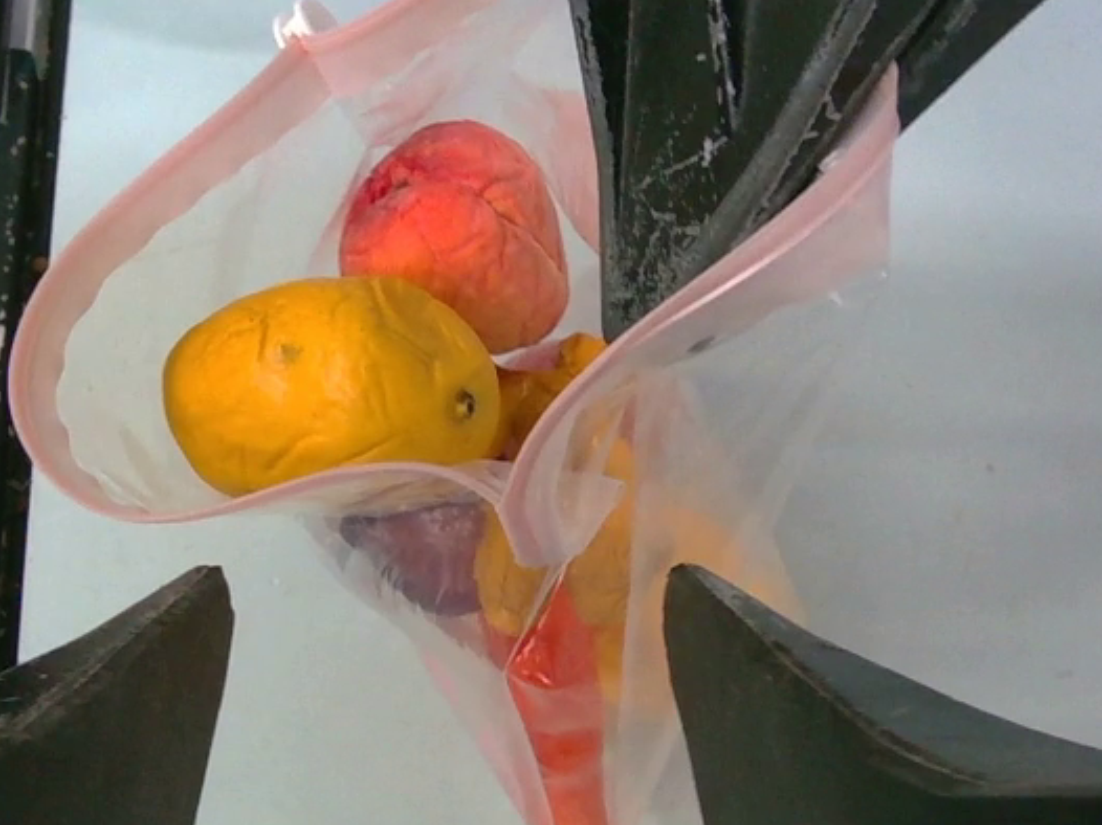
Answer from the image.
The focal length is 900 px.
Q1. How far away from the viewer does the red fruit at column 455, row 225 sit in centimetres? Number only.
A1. 20.2

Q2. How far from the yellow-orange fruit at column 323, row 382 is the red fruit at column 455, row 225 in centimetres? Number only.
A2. 5.4

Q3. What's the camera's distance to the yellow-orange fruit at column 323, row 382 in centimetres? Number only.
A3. 17.5

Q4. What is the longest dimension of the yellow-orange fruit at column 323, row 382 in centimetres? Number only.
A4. 7.0

